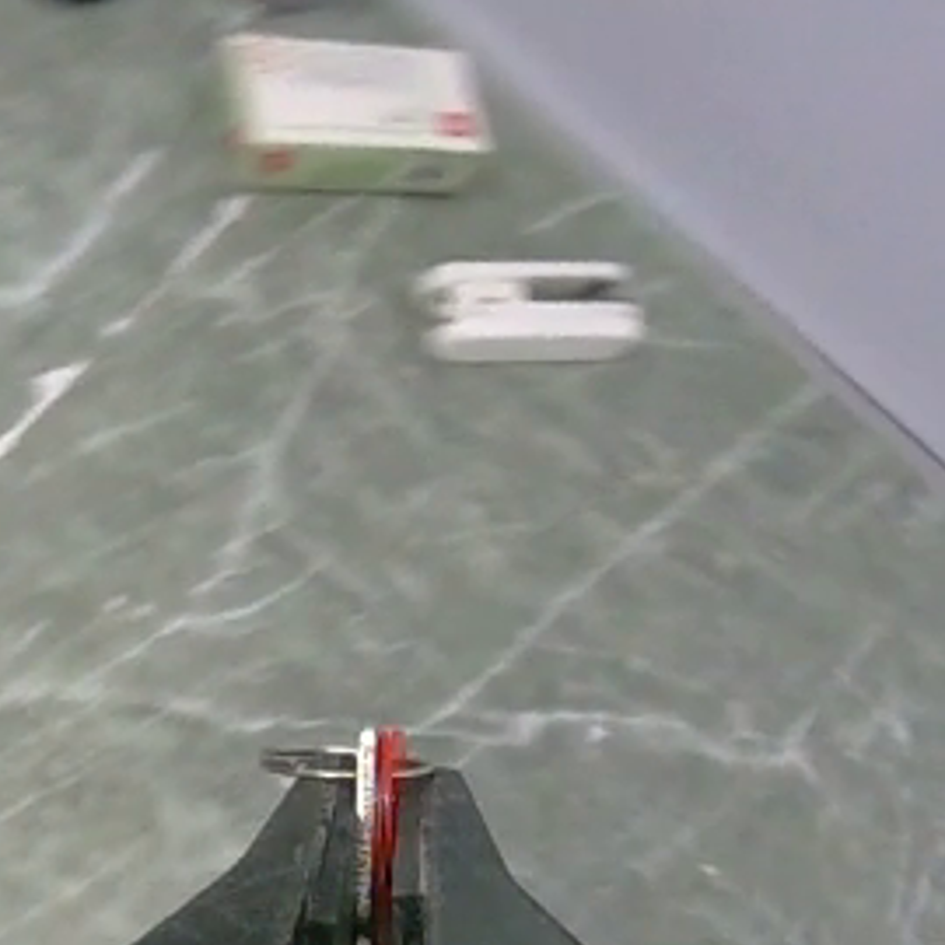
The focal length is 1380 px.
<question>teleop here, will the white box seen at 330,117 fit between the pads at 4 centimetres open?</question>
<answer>No.</answer>
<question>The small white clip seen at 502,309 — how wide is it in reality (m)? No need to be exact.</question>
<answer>0.04 metres.</answer>
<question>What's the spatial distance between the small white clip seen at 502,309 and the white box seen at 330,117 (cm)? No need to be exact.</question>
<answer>11 centimetres.</answer>
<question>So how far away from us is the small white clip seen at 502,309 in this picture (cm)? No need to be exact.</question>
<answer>60 centimetres.</answer>
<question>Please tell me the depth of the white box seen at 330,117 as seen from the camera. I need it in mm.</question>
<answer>586 millimetres.</answer>
